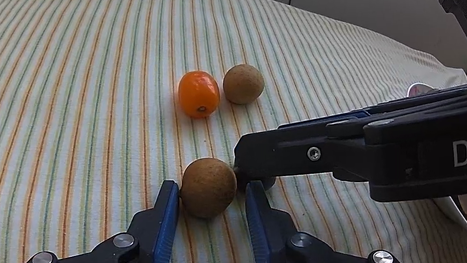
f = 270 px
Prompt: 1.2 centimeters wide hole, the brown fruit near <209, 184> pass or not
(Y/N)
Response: N

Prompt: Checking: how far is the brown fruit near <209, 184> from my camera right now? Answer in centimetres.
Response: ~11 centimeters

